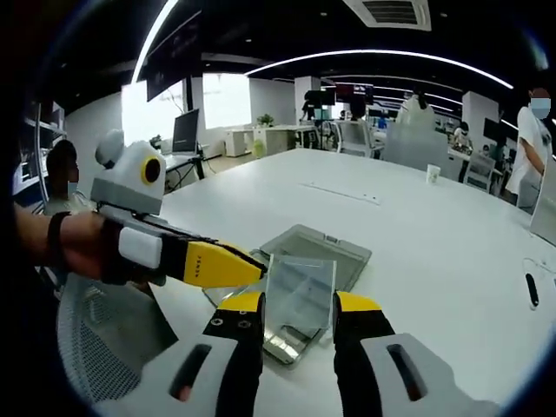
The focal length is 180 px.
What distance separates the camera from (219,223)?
45.9 cm

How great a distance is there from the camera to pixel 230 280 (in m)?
0.10

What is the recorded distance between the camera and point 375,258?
0.32m

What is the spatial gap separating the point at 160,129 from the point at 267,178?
4.19 metres

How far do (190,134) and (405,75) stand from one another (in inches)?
233.99

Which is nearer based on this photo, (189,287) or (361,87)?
(189,287)

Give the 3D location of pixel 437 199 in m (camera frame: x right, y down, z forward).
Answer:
(0.550, -0.049, 0.538)

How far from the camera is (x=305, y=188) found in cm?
64.5

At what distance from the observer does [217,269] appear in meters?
0.10

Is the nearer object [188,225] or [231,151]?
[188,225]

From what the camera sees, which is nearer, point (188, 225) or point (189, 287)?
point (189, 287)

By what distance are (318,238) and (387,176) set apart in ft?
1.91

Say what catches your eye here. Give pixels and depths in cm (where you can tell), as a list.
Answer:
- large white counter (417,226): 40.4 cm
- dark wristband (56,241)
- thin clear plastic divider sheet (300,291)
- clear plastic compartment box (306,261)

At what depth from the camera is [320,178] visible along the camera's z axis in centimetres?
72.1

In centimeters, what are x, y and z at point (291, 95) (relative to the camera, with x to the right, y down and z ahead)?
(-4.9, -439.1, 588.0)

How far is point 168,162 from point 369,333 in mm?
1063

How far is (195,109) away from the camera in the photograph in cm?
71.5

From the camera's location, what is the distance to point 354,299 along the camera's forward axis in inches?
3.59
